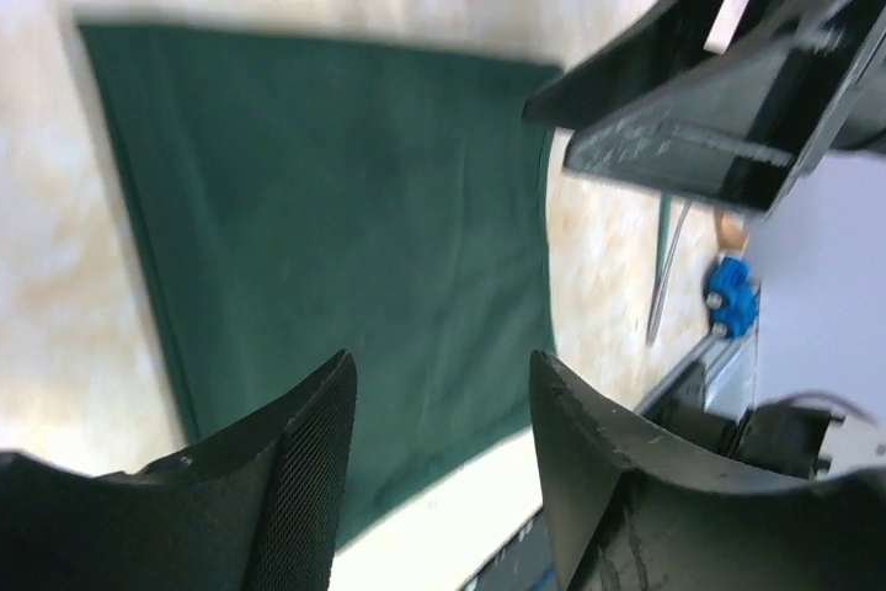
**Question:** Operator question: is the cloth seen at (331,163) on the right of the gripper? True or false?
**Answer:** false

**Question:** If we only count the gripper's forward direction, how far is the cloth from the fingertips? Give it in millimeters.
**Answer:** 116 mm

